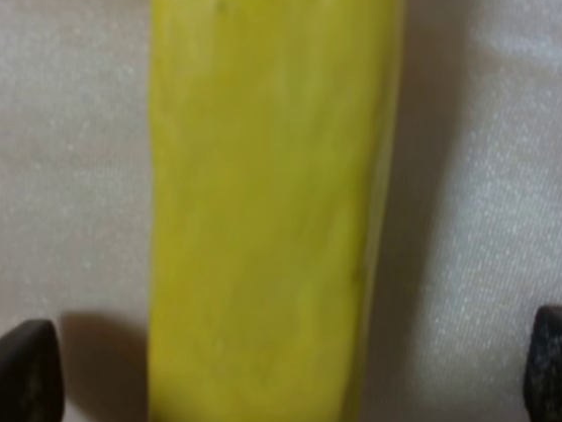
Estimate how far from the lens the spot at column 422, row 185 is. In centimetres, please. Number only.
11.7
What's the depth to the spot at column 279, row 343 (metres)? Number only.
0.089
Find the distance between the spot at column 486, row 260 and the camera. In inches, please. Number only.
4.7
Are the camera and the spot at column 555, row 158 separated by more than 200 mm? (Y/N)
N
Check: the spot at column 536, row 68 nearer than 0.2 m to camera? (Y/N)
Y
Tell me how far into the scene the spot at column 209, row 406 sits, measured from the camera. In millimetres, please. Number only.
94
